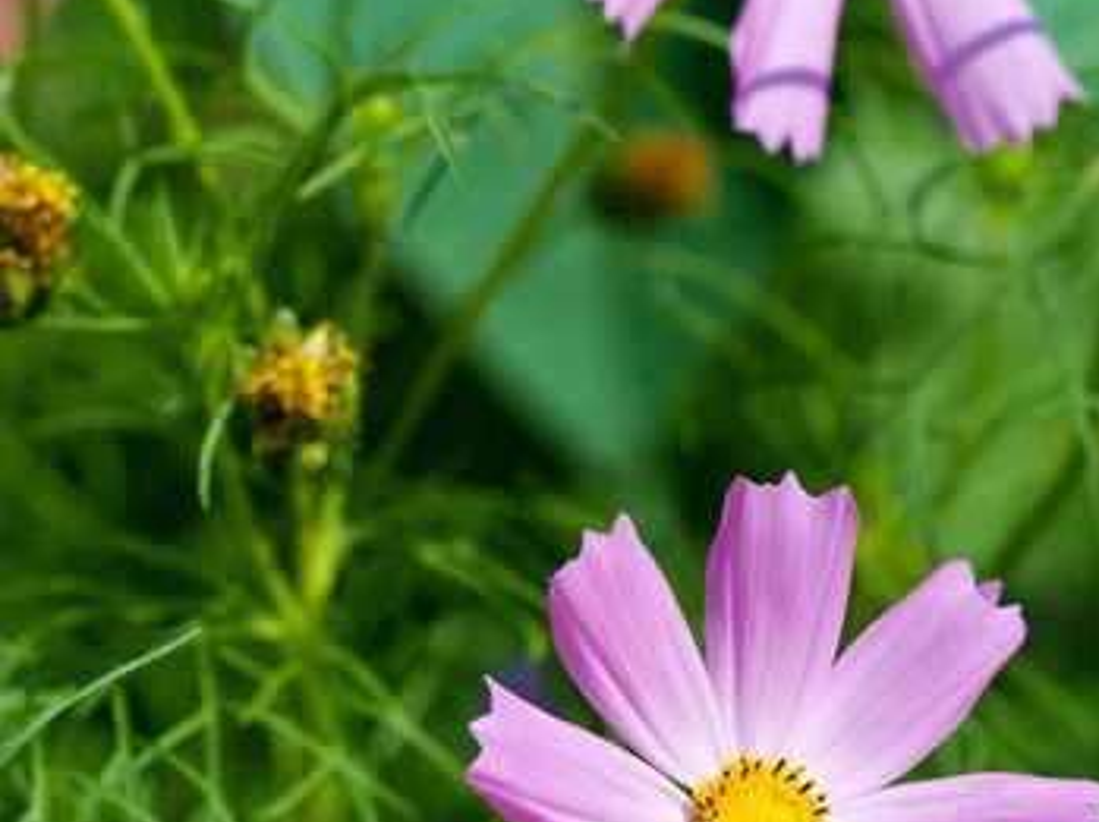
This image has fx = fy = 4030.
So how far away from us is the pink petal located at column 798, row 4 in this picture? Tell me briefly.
Estimated at 48.1 centimetres.

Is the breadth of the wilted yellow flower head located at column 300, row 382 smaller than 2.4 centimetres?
yes

